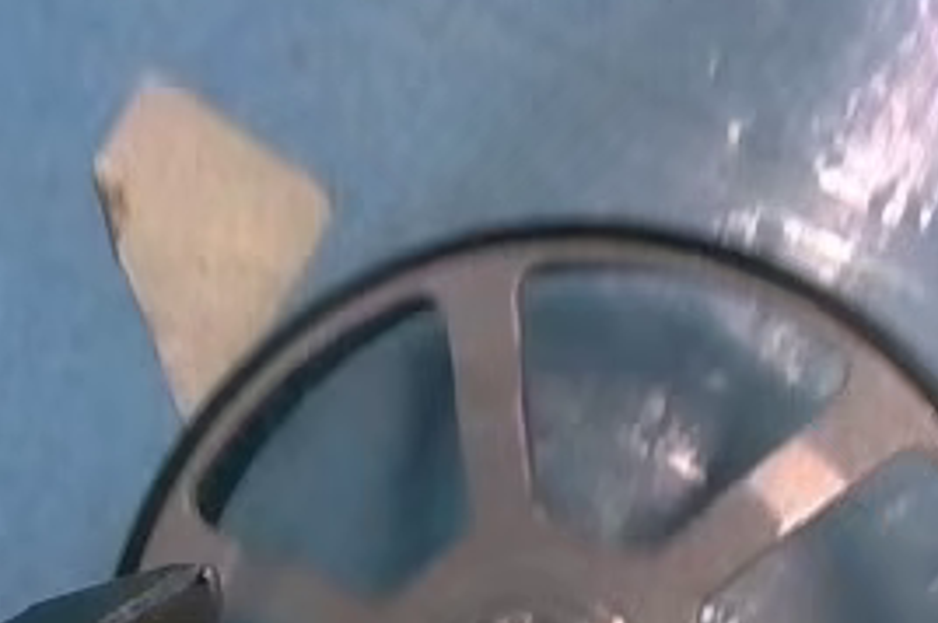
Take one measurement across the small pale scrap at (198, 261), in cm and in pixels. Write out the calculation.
Real span ≈ 2.5 cm
Edge pixels: (94, 187), (277, 317)
Apparent span = √((277 − 94)² + (317 − 187)²) = 224 px
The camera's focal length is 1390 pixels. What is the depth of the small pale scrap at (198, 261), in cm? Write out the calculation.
Distance from the camera = focal length × real span ÷ apparent span = 1390 × 2.5 ÷ 224 = 15.5 cm
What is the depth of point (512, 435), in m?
0.135
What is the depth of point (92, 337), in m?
0.146
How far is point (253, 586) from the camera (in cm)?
13.9
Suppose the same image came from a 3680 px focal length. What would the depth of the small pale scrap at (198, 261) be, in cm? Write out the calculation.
Distance from the camera = focal length × real span ÷ apparent span = 3680 × 2.5 ÷ 224 = 41.1 cm
